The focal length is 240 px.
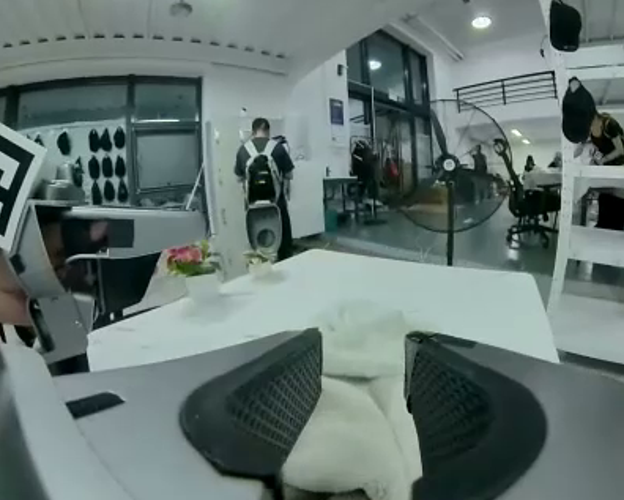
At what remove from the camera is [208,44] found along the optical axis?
2377 mm

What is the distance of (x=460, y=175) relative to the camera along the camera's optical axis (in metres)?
1.130

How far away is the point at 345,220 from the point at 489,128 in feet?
10.080

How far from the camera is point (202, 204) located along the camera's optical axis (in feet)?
10.498

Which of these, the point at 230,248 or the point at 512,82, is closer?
the point at 230,248

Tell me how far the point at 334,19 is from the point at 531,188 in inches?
112.87

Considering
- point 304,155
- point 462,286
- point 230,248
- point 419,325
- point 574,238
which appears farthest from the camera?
point 304,155

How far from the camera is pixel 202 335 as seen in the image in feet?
1.361

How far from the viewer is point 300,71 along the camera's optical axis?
9.523ft

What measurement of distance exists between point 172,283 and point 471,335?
2.972 m

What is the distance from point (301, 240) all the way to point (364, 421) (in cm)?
311.0

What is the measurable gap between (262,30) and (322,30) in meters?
0.731

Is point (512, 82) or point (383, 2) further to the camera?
point (512, 82)

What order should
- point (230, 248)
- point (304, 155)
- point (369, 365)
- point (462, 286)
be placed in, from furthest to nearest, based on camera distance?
point (304, 155) → point (230, 248) → point (462, 286) → point (369, 365)

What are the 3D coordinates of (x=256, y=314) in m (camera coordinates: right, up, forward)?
(-0.111, -0.127, 0.475)

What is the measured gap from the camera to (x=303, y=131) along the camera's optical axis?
327.6 centimetres

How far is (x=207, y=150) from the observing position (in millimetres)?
2727

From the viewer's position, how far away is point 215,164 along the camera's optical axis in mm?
2532

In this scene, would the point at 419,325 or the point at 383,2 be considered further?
the point at 383,2

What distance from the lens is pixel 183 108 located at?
281.4 cm

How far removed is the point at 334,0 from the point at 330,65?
6.230 feet

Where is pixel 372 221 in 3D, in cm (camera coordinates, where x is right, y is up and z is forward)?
(97.9, 45.3, 376.8)

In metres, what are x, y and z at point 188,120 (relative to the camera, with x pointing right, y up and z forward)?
(-1.748, 1.670, 2.882)
